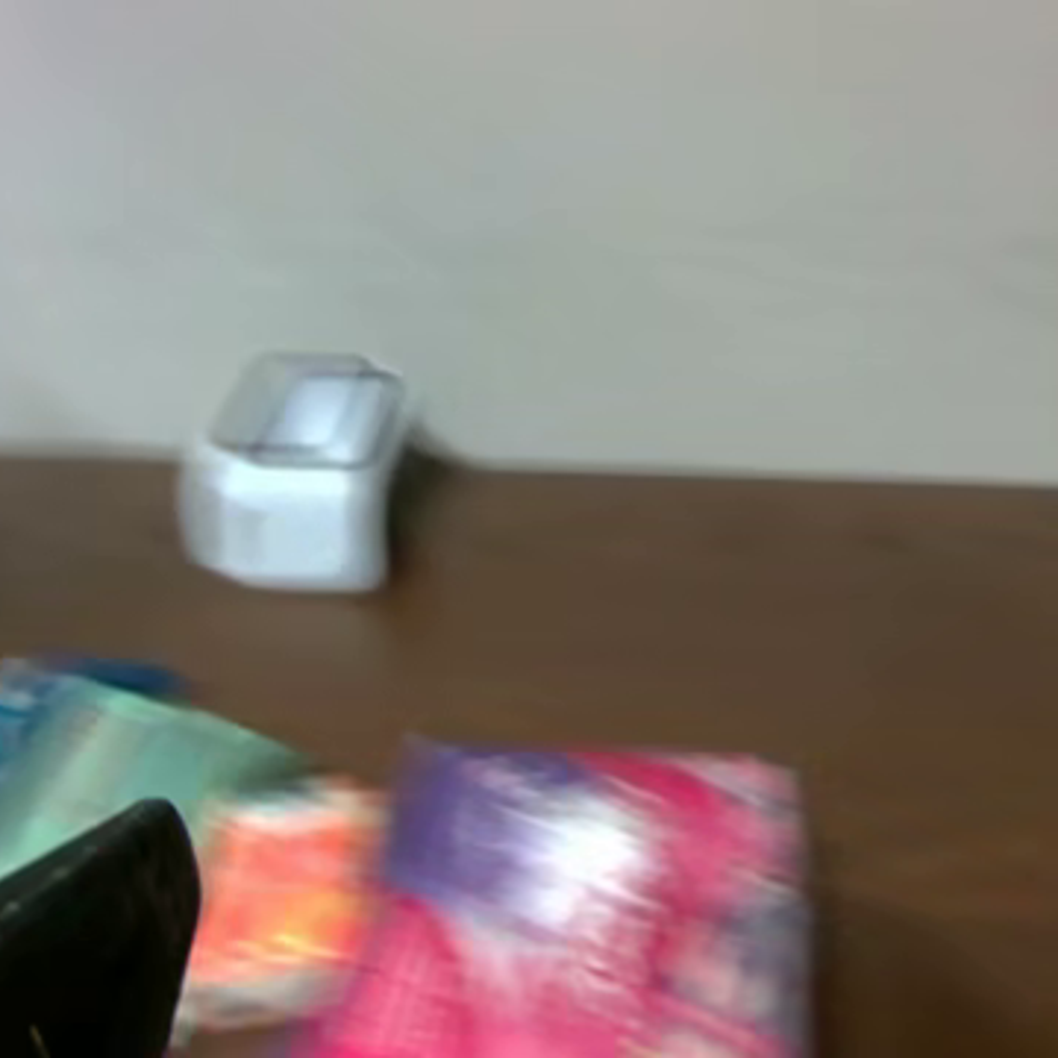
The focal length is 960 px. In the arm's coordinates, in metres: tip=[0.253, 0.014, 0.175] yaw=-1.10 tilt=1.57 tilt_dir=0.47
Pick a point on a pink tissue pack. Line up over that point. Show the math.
Pink tissue pack: at (592, 936)
Spot straight below the gripper: below the image
Gap right in the image ≈ -0.015 m
Gap up in the image ≈ 0.100 m
Image right, in the arm's axes = (cos(yaw), sin(yaw)) = (cos(-1.10), sin(-1.10)) = (0.454, -0.891)
Image up, in the arm's axes = (-sin(yaw), cos(yaw)) = (0.891, 0.454)
Move = gap right * image right + gap up * image up = -0.015 * (0.454, -0.891) + 0.100 * (0.891, 0.454) = (0.082, 0.059) m
New position = tip + move = (0.253, 0.014) + (0.082, 0.059) = (0.335, 0.073) m
Distance to move = sqrt(0.082^2 + 0.059^2) = 0.101 m
Already lined up (within 0.02 m)? 0.101 >= 0.02, so no
